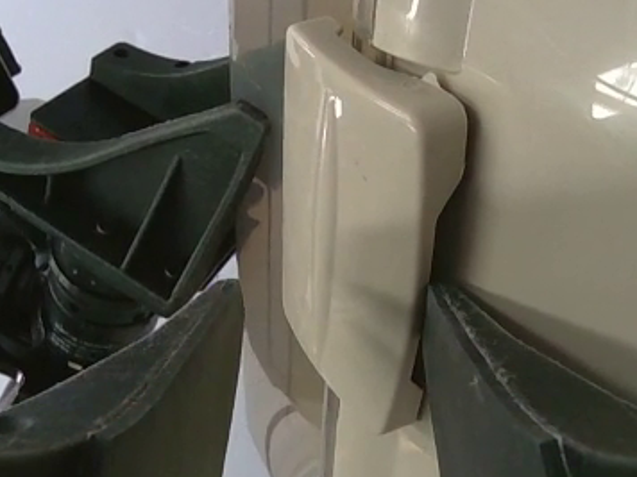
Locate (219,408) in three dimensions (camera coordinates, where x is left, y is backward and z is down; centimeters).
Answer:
(1.7, -12.4, 2.9)

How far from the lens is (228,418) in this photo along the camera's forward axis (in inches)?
5.36

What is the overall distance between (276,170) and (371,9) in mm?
89

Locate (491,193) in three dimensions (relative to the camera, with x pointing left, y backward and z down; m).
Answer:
(-0.032, -0.127, -0.008)

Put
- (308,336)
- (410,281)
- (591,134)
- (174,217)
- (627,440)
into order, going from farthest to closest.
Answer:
(174,217) > (308,336) > (410,281) > (591,134) > (627,440)

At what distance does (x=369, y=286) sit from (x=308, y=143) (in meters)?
0.035

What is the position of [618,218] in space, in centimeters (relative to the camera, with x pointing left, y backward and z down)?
(-4.5, -10.3, -0.3)

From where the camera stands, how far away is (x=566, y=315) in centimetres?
11.7

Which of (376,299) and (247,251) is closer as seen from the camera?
(376,299)

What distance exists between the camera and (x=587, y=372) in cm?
11.6

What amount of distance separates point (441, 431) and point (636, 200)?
0.054 metres

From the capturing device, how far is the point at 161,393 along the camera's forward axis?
8.7cm

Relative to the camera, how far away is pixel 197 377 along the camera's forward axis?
106 millimetres

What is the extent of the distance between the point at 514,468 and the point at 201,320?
5.7cm

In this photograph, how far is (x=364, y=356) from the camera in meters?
0.163

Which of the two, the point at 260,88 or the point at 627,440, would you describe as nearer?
the point at 627,440

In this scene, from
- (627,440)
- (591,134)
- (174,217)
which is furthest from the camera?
(174,217)

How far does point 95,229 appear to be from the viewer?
0.839 ft

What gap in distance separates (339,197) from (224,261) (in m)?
0.124

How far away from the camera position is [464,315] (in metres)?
0.120

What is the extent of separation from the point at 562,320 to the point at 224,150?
135 mm

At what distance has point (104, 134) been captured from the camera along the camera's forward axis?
0.952 feet

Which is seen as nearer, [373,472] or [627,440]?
[627,440]
